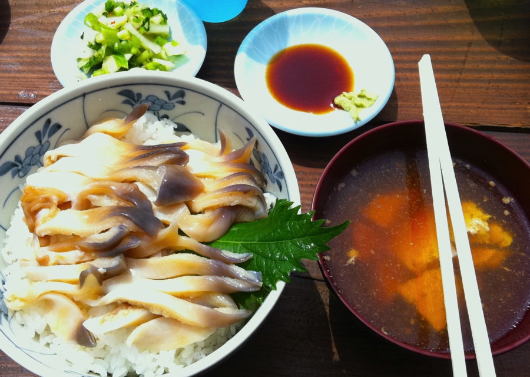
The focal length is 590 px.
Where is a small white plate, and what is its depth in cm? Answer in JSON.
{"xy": [321, 33], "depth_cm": 38.4}
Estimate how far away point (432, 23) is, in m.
0.380
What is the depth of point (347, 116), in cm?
34.7
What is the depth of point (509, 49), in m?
0.371
